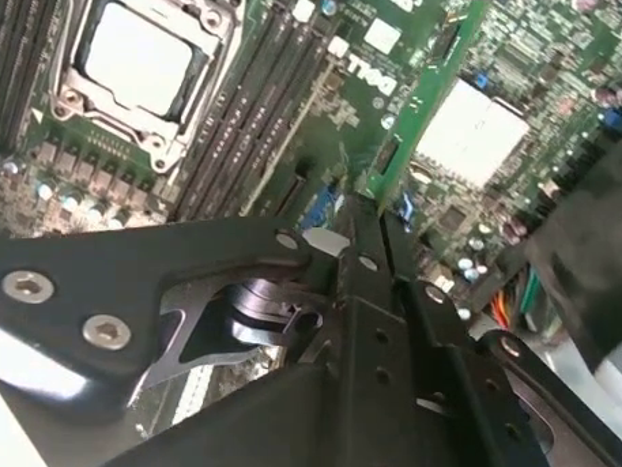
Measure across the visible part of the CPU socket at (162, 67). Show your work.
True size ≈ 7.5 cm
Endpoints: (65, 31), (216, 88)
Apparent size = sqrt((216 - 65)^2 + (88 - 31)^2) = 161 px
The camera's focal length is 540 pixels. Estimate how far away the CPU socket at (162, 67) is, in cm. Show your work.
Depth = focal length * true size / apparent size = 540 * 7.5 / 161 = 25.2 cm
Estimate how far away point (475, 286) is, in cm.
31.6
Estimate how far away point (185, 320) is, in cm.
10.0
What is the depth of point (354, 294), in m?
0.108
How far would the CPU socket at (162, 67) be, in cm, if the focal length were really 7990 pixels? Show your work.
Depth = focal length * true size / apparent size = 7990 * 7.5 / 161 = 372.2 cm
